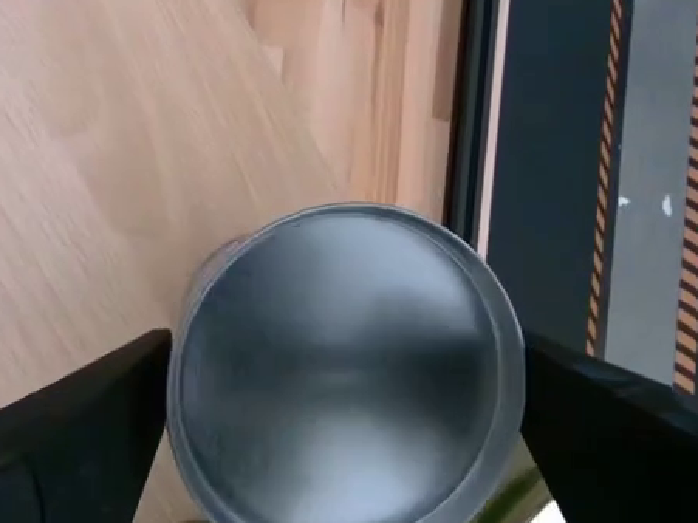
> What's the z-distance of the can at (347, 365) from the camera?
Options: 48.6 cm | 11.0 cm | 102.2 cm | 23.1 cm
11.0 cm
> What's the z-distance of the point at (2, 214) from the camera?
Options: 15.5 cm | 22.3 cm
15.5 cm
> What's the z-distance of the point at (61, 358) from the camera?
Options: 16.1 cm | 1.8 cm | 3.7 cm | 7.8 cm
16.1 cm
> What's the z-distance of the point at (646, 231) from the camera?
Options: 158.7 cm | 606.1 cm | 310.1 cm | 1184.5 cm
158.7 cm
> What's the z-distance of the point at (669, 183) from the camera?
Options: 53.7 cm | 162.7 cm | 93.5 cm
162.7 cm
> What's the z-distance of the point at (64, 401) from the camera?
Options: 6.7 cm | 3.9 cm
6.7 cm
